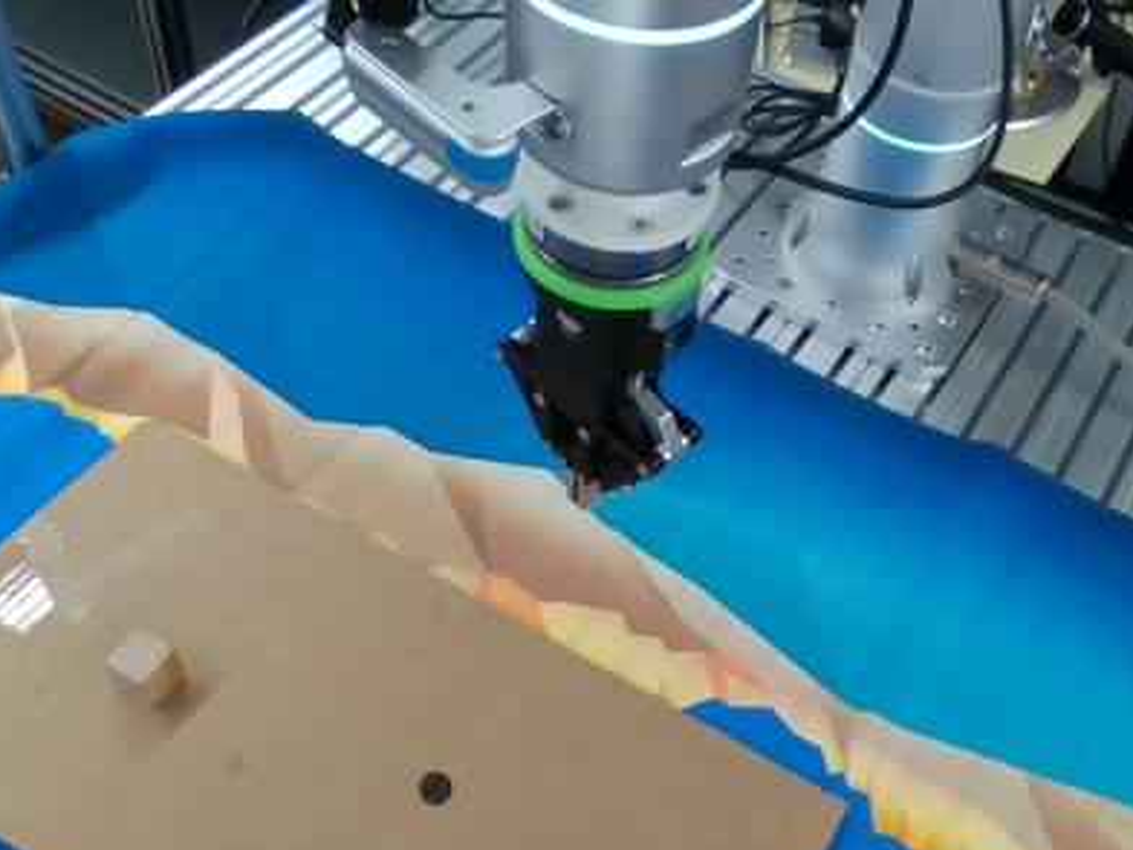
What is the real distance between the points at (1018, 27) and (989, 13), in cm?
3.6
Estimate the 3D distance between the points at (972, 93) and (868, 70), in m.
0.08
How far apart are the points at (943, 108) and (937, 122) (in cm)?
1.3
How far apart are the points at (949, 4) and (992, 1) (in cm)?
3.0
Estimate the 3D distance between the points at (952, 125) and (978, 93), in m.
0.03
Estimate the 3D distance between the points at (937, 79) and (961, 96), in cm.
2.5
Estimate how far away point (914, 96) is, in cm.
98.4
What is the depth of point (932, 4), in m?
0.93
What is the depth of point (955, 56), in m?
0.95
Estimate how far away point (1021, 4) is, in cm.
93.2
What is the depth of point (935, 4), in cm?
93.1
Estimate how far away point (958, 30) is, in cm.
93.8
